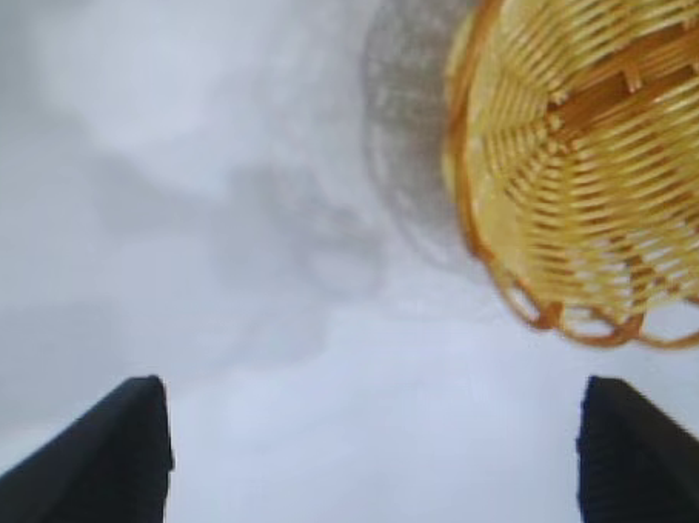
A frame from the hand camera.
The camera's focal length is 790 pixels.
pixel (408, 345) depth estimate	243 millimetres
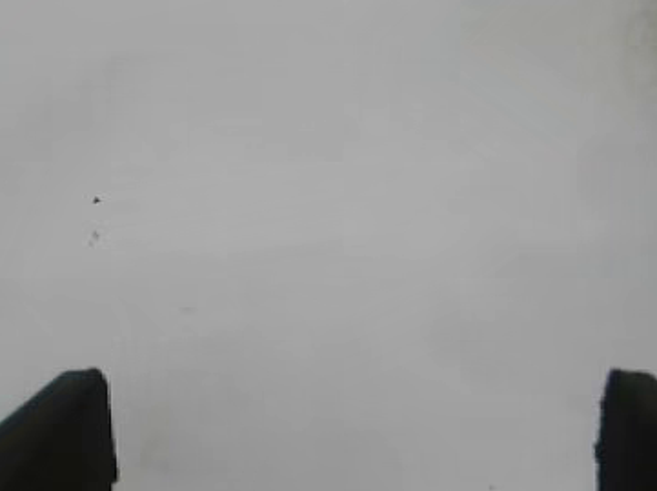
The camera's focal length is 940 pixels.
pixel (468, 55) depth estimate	481 millimetres
